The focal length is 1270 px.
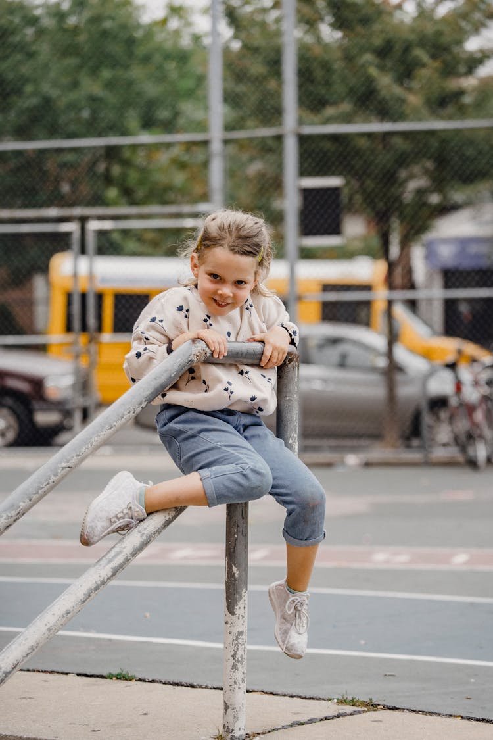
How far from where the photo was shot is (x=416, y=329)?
60.0 ft

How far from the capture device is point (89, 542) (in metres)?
3.62

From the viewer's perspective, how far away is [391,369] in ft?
47.8

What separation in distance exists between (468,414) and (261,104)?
13.6 feet

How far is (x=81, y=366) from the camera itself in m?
14.4

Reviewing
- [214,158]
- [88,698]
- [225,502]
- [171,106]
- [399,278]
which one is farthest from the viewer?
[171,106]

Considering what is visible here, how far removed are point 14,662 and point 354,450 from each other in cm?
1123

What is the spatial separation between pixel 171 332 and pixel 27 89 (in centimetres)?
1490

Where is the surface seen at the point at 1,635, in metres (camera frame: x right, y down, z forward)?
(-1.10, 1.19, 5.71)

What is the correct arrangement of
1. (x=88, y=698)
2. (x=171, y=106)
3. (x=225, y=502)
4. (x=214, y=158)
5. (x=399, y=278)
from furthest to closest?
1. (x=171, y=106)
2. (x=399, y=278)
3. (x=214, y=158)
4. (x=88, y=698)
5. (x=225, y=502)

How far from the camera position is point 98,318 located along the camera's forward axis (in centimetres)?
1872

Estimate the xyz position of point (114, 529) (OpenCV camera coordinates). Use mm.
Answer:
(-377, 453, 3613)

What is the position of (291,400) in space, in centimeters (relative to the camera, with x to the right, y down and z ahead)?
(14, 10, 400)

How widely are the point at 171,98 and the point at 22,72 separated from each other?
145 inches

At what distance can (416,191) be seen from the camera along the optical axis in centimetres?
1431

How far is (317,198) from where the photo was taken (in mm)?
13070

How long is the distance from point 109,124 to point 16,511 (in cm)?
1866

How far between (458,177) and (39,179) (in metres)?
8.29

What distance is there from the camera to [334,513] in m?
10.2

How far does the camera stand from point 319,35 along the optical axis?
13648 mm

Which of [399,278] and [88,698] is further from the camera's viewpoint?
[399,278]

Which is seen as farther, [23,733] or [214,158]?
[214,158]

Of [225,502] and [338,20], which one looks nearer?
[225,502]
